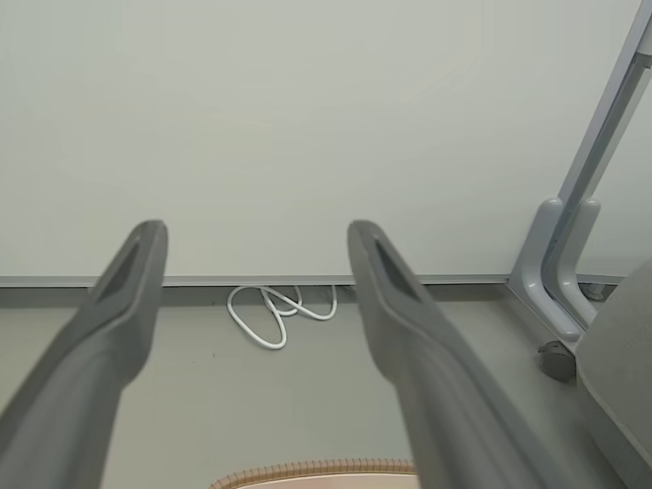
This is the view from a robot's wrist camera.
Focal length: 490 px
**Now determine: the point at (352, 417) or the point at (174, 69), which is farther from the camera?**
the point at (352, 417)

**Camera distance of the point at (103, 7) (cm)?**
52.1 cm

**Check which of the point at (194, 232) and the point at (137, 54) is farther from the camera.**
the point at (194, 232)

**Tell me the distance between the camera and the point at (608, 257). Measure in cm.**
98.7 cm

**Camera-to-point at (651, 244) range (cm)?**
99.1 cm

